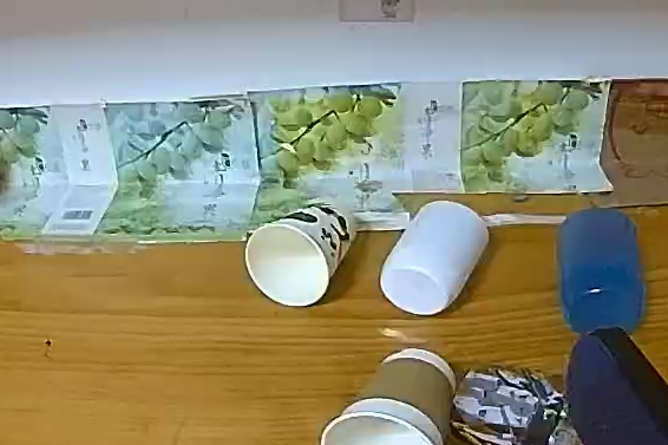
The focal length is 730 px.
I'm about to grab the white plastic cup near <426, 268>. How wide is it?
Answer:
60 mm
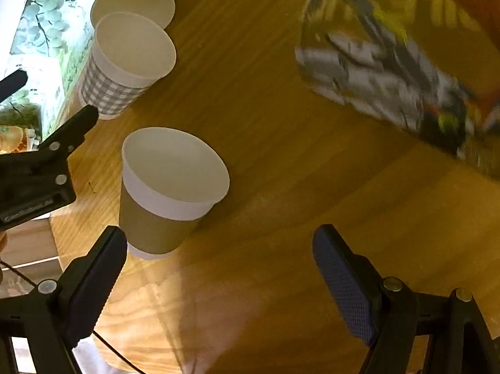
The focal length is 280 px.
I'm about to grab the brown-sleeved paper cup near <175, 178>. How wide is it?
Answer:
63 mm
